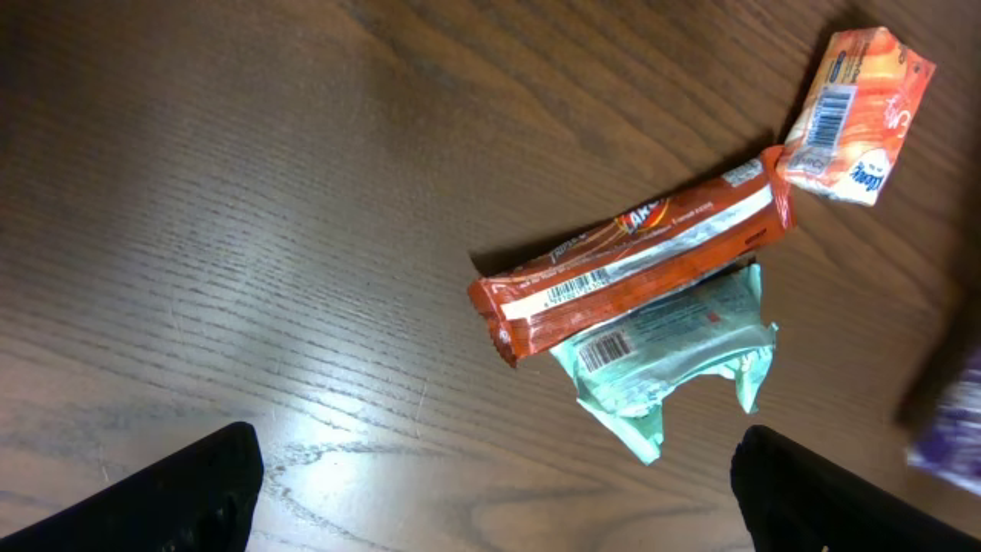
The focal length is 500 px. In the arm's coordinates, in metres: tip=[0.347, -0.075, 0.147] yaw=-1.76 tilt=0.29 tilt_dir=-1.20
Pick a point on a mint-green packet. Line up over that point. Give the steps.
Mint-green packet: at (696, 335)
Where the gripper would land: (412, 253)
Error right in the picture ≈ 0.133 m
Error up in the picture ≈ -0.039 m
Picture right, in the arm's axes = (cos(yaw), sin(yaw)) = (cos(-1.76), sin(-1.76)) = (-0.188, -0.982)
Picture up, in the arm's axes = (-sin(yaw), cos(yaw)) = (0.982, -0.188)
Move = error right × picture right + error up × picture up = 0.133 × (-0.188, -0.982) + (-0.039) × (0.982, -0.188) = (-0.063, -0.123) m
Target = tip + move = (0.347, -0.075) + (-0.063, -0.123) = (0.284, -0.198) m
Distance to move = √((-0.063)² + (-0.123)²) = 0.138 m
Lined up already (within 0.02 m)? 0.138 ≥ 0.02, so no
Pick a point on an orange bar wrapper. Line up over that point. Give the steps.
Orange bar wrapper: at (846, 137)
Where the gripper would land: (412, 253)
Error right in the picture ≈ 0.200 m
Error up in the picture ≈ 0.056 m
Picture right, in the arm's axes = (cos(yaw), sin(yaw)) = (cos(-1.76), sin(-1.76)) = (-0.188, -0.982)
Picture up, in the arm's axes = (-sin(yaw), cos(yaw)) = (0.982, -0.188)
Move = error right × picture right + error up × picture up = 0.200 × (-0.188, -0.982) + 0.056 × (0.982, -0.188) = (0.017, -0.207) m
Target = tip + move = (0.347, -0.075) + (0.017, -0.207) = (0.364, -0.282) m
Distance to move = √(0.017² + (-0.207)²) = 0.208 m
Lined up already (within 0.02 m)? 0.208 ≥ 0.02, so no
